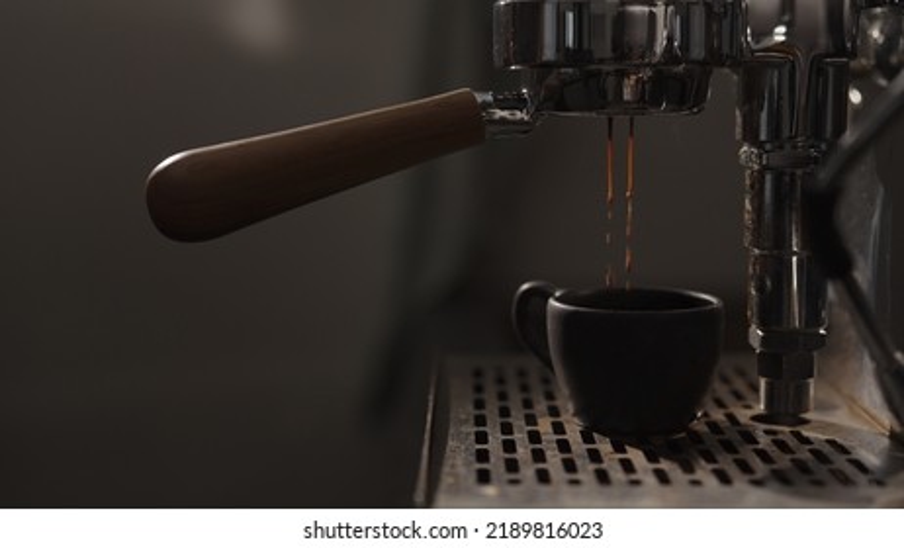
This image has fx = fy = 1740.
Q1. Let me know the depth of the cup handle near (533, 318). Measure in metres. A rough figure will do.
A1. 0.71 metres

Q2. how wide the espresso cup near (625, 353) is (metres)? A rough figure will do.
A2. 0.06 metres

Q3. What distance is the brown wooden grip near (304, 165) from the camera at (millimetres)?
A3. 619 millimetres

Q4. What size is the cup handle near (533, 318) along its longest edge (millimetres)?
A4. 36 millimetres

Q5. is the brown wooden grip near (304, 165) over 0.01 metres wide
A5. yes

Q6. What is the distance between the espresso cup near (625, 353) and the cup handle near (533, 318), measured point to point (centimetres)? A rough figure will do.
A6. 7 centimetres

